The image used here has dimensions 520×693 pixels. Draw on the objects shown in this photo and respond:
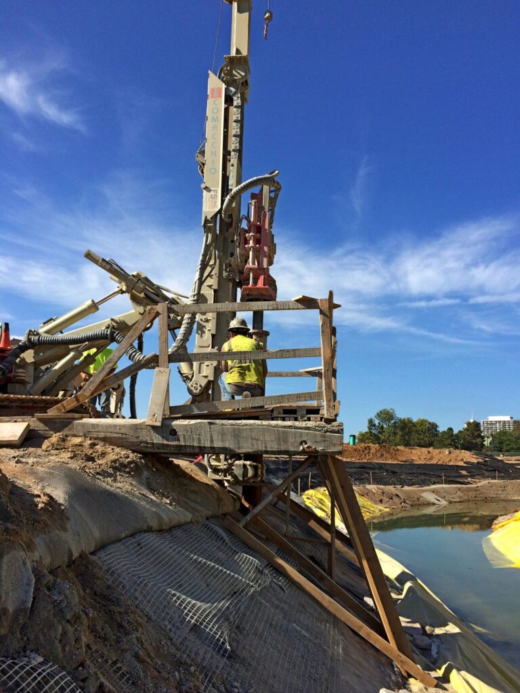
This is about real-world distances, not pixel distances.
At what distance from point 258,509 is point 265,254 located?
15.0ft

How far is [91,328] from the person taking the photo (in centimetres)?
1076

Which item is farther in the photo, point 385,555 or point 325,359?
point 385,555

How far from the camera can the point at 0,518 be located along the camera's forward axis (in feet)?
9.78

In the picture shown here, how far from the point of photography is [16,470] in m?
4.23

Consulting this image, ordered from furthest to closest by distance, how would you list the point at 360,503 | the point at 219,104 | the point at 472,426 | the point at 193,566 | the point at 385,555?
the point at 472,426
the point at 360,503
the point at 385,555
the point at 219,104
the point at 193,566

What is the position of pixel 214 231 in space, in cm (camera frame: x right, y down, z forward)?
(-84, -215, 977)

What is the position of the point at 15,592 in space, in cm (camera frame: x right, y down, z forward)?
(-120, 121, 257)

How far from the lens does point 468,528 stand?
25.2 metres

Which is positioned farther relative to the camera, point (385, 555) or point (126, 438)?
point (385, 555)

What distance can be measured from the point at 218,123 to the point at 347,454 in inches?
1359

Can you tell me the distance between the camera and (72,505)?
392 cm

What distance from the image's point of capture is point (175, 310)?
5.80m

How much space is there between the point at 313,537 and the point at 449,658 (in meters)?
2.95

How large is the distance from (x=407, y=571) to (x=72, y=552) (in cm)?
870

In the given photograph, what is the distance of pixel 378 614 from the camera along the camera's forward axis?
5953 millimetres

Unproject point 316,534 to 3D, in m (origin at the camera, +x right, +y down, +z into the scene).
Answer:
(0.98, 3.24, 9.01)

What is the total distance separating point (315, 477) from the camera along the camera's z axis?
27.5 metres

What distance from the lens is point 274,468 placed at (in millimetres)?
25531

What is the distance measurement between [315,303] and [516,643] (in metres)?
9.35

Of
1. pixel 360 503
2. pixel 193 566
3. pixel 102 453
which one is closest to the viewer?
pixel 193 566

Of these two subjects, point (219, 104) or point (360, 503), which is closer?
point (219, 104)

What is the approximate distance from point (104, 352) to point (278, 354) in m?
7.16
